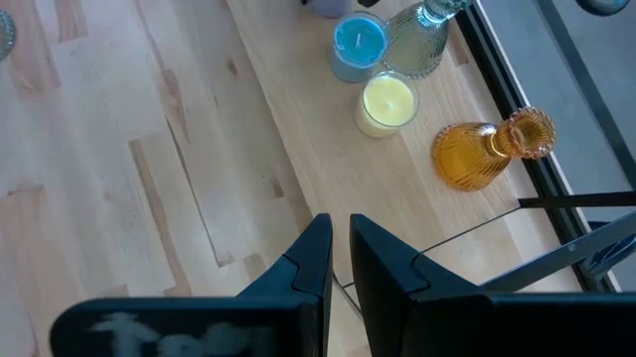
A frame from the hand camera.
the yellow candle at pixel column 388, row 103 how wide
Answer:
4.8 cm
